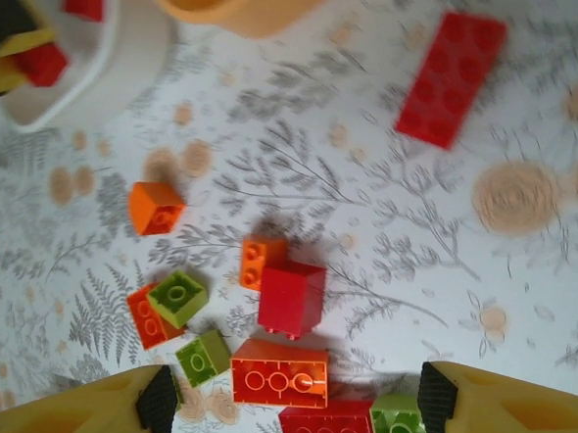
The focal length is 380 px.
On a mirror-reversed display of this view, which side of the red lego located at 467,44 would the green brick located at 177,298 show up on, right or left?
=> right
After a horizontal flip of the picture, which one should I tell a viewer is the leftmost, the green brick located at 177,298 or the red lego located at 467,44?
=> the red lego
A scan reads the image's pixels row by row starting from the bottom. Which does it reach first, the red lego located at 467,44 or the green brick located at 177,298?
=> the green brick
Moving straight at a fixed speed, which of the red lego located at 467,44 or the green brick located at 177,298 would take the camera more seconds to touch?
=> the green brick
